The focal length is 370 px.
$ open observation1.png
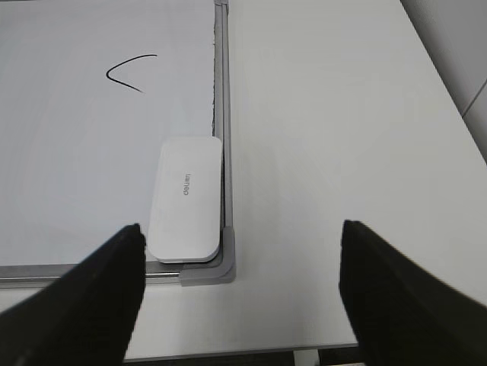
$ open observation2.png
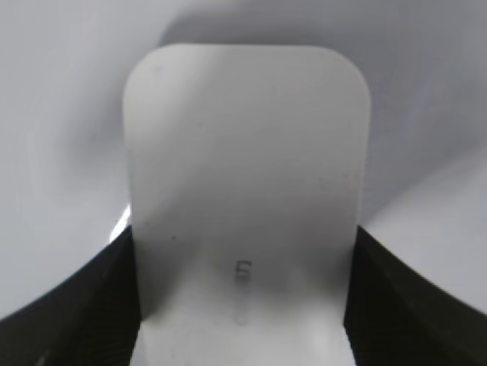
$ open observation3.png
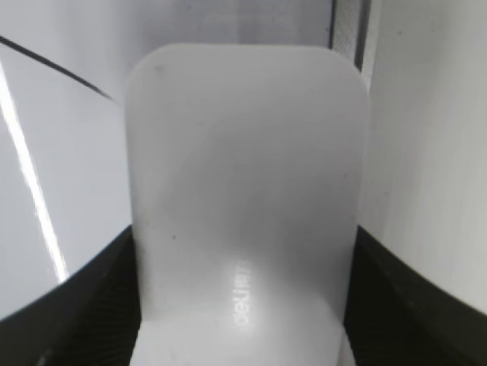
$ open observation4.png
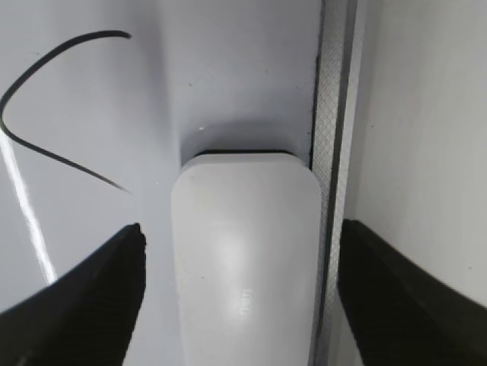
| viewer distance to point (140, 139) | 0.178 m |
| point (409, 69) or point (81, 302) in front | point (81, 302) |
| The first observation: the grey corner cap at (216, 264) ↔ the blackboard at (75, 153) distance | 0.200 m |
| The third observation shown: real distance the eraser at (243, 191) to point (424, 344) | 0.054 m |
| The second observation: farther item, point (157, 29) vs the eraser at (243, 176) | point (157, 29) |
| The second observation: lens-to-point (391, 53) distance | 0.126 m |
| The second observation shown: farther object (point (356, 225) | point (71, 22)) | point (71, 22) |
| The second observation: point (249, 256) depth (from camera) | 0.105 m |
